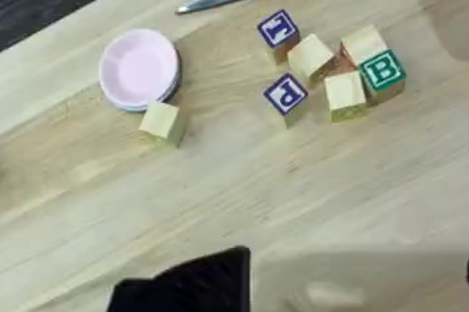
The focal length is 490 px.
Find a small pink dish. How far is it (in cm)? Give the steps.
Pixel: (140, 62)
Opposite edges: (103, 89), (174, 48)
Size in the image = √((174 − 103)² + (89 − 48)²) = 82 px
Real size ≈ 8.0 cm
Distance from the camera = focal length × real size ÷ size in the image = 490 × 8.0 ÷ 82 = 47.8 cm
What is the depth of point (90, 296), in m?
0.46
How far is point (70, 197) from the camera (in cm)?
47.8
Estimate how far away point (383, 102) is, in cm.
43.6
